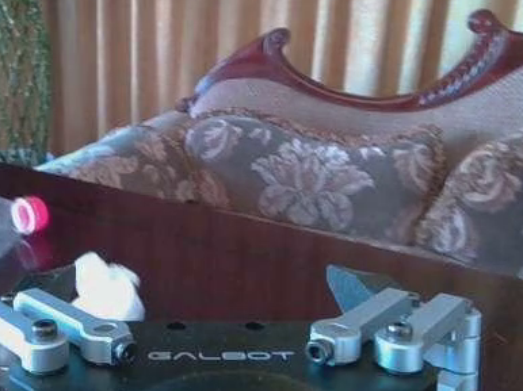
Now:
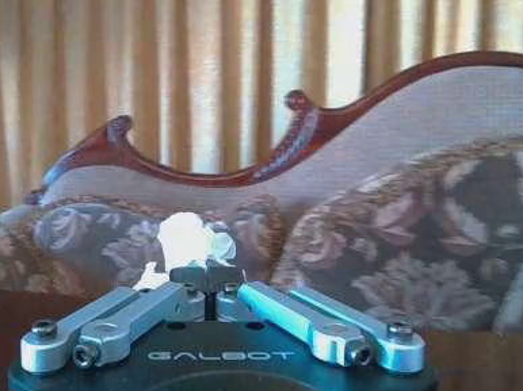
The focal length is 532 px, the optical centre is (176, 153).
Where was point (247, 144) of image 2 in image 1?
[411, 66]
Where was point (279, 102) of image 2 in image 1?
[457, 22]
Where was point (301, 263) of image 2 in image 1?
[463, 201]
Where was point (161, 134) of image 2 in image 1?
[315, 49]
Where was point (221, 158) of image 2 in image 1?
[379, 80]
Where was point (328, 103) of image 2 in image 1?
[518, 25]
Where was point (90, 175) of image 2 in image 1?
[242, 87]
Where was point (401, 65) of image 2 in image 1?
out of view
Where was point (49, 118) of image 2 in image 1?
[201, 25]
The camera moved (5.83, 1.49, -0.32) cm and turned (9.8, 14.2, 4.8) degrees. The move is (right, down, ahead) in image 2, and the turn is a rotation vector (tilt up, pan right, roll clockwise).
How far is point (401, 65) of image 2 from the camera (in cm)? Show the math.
Same point in image 1: out of view, so can't triangulate
Depth ≈ 203.5 cm
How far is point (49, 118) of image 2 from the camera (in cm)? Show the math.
Same point in image 1: (201, 25)
Lens distortion: small
With the camera's turn undone = (201, 25) rotated by (-9.8, -14.2, -4.8) degrees = (62, 121)
Shift in x = 62 - 49 = 13 px
Pixels from centre = 62 - 176 = -114 px
Depth = (focal length · move right - pixels from centre · move ahead) / shift = (532 · 5.83 - (-114) · (-0.32)) / 13 = (3101.56 - 36.48) / 13 = 3065.08 / 13 = 235.8 cm
